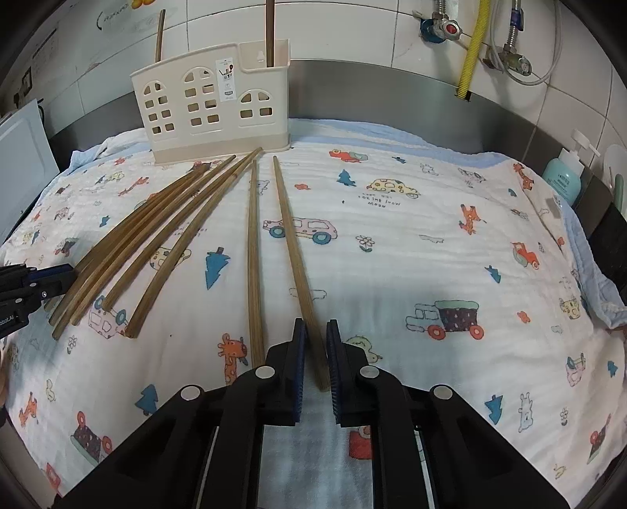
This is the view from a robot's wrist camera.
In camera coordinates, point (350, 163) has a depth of 25.0 centimeters.
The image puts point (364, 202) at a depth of 20.4 centimeters.
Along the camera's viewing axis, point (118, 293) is 13.5 centimeters out.
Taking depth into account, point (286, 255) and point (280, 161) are 14.2 centimeters apart.
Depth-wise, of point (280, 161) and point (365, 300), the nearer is point (365, 300).
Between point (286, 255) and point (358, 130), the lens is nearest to point (286, 255).
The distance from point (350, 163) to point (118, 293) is 25.7 centimeters.
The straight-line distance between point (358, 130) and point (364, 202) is 18.7 centimeters.
